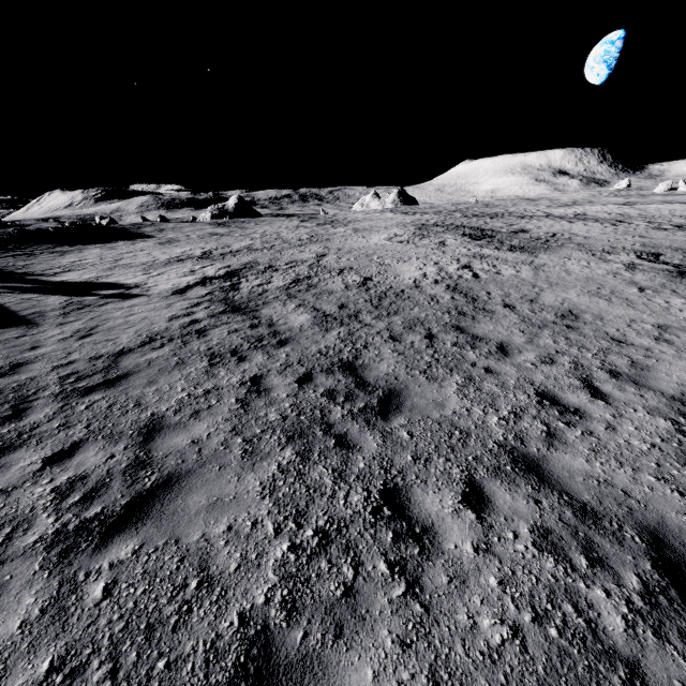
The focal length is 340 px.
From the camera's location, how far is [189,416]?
6000 mm

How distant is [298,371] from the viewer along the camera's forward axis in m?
7.76

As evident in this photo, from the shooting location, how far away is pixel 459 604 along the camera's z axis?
3117mm

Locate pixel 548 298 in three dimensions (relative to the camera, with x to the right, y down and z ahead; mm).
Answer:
(7490, -1623, 12516)

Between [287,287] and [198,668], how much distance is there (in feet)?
46.6

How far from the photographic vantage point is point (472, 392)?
6.82m

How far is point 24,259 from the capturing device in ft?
89.5

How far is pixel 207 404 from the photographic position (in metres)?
6.38

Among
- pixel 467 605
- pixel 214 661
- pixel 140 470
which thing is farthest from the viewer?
pixel 140 470

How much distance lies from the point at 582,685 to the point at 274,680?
91.2 inches

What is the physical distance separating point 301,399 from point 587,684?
16.5 ft

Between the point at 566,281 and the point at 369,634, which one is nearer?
the point at 369,634

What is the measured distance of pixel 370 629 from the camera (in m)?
2.92

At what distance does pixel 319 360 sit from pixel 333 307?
4.70 m

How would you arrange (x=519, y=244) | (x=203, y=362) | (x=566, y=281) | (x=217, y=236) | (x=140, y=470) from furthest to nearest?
(x=217, y=236) > (x=519, y=244) > (x=566, y=281) > (x=203, y=362) > (x=140, y=470)

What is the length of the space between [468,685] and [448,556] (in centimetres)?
106

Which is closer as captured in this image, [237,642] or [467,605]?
[237,642]

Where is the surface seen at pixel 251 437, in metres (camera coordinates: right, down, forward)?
(-1.45, 1.50, 5.43)

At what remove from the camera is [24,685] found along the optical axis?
256cm

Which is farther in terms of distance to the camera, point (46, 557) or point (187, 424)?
point (187, 424)

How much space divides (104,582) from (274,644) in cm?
179

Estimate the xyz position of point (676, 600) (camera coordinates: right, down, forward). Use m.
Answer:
(3.09, 2.38, 3.17)

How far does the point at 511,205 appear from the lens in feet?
242
